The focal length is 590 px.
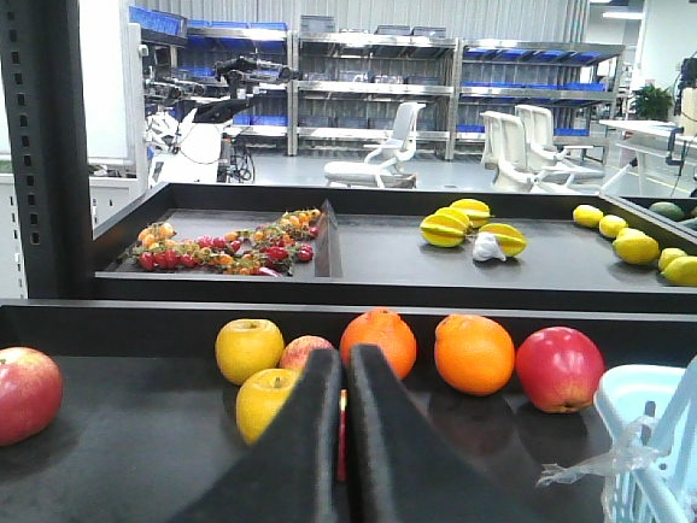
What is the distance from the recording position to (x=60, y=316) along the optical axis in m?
0.746

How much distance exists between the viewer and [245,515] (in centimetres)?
6.5

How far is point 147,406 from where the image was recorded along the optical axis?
657 mm

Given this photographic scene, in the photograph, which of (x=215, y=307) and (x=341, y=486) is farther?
(x=215, y=307)

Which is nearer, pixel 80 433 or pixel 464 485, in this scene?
pixel 464 485

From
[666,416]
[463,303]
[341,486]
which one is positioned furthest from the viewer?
[463,303]

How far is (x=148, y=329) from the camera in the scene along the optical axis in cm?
75.9

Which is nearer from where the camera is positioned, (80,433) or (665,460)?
(665,460)

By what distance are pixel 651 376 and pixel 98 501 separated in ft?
1.504

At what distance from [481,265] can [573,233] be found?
15.47 inches

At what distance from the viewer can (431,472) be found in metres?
0.075

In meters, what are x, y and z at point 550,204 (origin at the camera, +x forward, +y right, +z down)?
(1.562, 0.527, -0.150)

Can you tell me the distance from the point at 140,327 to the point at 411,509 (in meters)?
0.744

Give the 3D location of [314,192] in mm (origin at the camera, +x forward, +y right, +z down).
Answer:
(1519, -88, -178)

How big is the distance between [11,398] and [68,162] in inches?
12.74

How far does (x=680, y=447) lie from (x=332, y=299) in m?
0.576

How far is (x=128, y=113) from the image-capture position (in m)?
1.339

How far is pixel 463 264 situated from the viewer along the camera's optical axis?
1.187 meters

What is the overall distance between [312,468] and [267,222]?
137.3 cm

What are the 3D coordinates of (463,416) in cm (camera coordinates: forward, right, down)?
(67.0, 12.7, 17.1)

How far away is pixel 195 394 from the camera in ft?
2.256

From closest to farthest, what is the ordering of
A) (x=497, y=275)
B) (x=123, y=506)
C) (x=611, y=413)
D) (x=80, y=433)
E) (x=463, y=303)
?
(x=611, y=413)
(x=123, y=506)
(x=80, y=433)
(x=463, y=303)
(x=497, y=275)

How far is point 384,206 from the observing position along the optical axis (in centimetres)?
154.2
